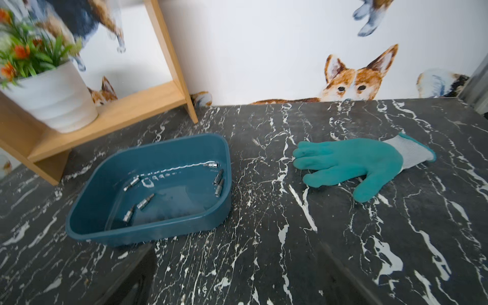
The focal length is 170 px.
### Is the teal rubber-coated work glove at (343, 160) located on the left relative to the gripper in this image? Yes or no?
no

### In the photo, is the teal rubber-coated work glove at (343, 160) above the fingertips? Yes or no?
yes

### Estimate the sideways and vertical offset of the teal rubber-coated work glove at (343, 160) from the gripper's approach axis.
18.5 cm to the right; 5.5 cm down

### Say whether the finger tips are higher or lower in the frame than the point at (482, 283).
higher

